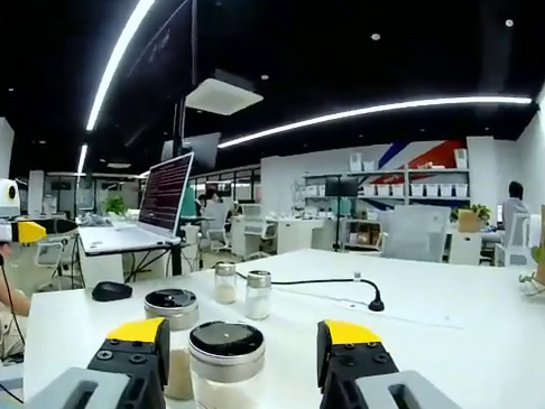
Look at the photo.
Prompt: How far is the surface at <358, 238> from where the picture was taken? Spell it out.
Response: five hundred four centimetres

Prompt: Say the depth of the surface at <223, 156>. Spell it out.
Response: five hundred forty-two centimetres

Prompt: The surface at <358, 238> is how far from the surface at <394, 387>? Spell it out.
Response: five hundred thirty-nine centimetres

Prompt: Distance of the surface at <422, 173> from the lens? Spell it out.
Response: four hundred nineteen centimetres

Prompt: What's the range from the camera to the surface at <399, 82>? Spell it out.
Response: two hundred sixty-five centimetres

